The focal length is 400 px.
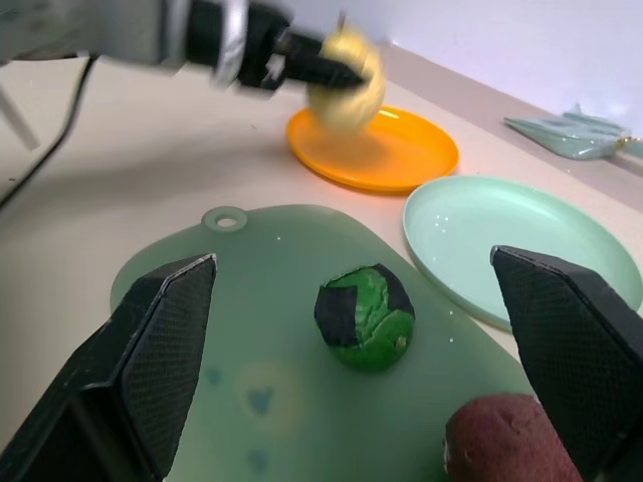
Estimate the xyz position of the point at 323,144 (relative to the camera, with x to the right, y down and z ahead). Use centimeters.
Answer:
(0.8, -11.0, 45.5)

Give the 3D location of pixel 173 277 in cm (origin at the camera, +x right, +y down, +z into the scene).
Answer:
(-2.8, 0.7, 7.7)

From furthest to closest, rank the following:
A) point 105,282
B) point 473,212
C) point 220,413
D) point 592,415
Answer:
point 473,212, point 105,282, point 220,413, point 592,415

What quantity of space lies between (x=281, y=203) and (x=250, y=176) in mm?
53

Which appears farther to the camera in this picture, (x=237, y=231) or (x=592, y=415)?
(x=237, y=231)

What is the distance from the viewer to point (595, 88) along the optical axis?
1.965ft

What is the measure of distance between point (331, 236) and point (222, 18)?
0.18 meters

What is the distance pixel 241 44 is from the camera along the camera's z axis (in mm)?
272

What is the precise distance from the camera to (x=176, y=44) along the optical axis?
26.3cm

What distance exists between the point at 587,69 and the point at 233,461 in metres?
0.71

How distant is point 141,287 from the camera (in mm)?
73

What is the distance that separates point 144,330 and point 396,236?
298mm

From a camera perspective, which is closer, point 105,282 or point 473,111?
point 105,282

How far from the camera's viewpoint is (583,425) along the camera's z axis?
0.223 ft

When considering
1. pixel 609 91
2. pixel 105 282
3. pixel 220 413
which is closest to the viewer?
pixel 220 413

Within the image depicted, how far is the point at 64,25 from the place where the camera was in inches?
9.01

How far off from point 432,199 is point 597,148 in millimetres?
316

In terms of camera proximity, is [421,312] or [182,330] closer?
[182,330]

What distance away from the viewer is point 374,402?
0.22m

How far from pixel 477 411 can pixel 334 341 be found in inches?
3.09

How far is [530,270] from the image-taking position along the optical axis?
0.08 meters

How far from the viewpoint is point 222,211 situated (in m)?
0.34

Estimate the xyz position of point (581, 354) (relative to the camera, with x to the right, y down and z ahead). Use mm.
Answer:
(45, 20, 67)
